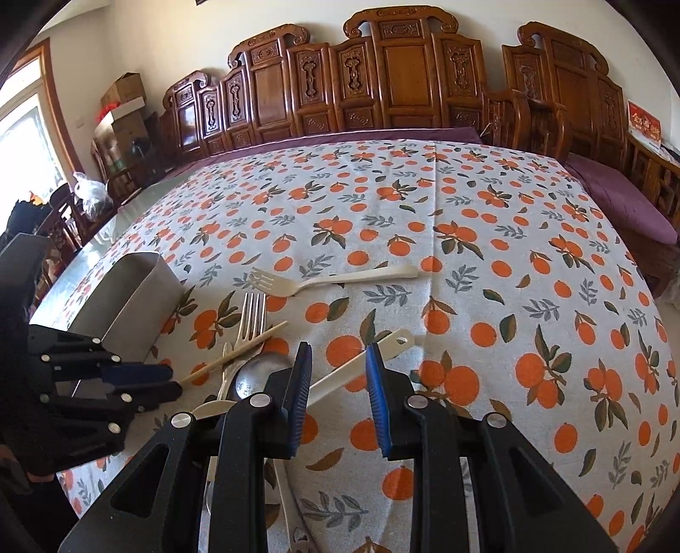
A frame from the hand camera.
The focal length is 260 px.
How far is the counter located at [468, 238] from me, looking through this camera?

0.24 m

Which one is less deep in the scene, the spot at [539, 155] or the spot at [352, 223]?

The spot at [352, 223]

How far are the counter located at [468, 238] and the spot at [352, 223] from each other?

0.13 m

What is the distance between the camera and the spot at [281, 155]?

0.57 m

what depth is the spot at [373, 120] at

1.02 m

Find the depth of the spot at [291, 429].

0.07 m

